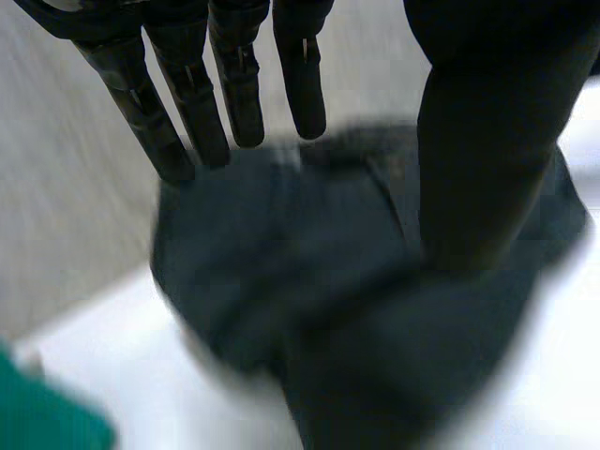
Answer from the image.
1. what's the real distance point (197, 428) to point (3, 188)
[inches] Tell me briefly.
Straight-line distance, point (197, 428) to point (3, 188): 20.0 in.
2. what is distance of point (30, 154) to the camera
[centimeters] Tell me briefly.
The depth of point (30, 154) is 56.1 cm.
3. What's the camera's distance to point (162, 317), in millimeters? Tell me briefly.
From the lens, point (162, 317) is about 458 mm away.
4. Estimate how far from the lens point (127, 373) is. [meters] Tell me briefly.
In this image, the depth of point (127, 373) is roughly 0.369 m.
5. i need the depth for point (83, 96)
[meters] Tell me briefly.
Point (83, 96) lies at roughly 0.595 m from the camera.
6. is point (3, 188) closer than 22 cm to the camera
no
